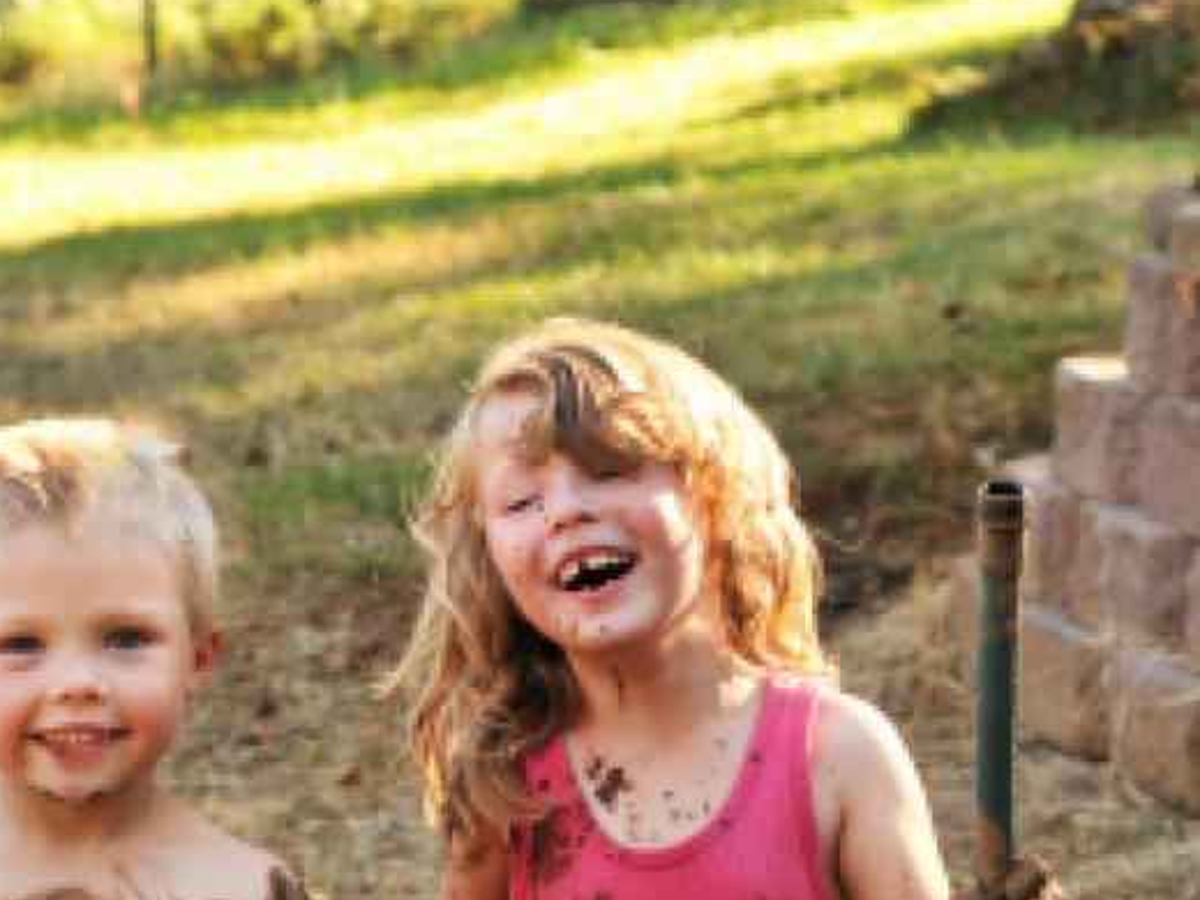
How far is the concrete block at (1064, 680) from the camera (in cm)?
901.0
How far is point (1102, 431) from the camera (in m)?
8.924
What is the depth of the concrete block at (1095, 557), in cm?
897.5
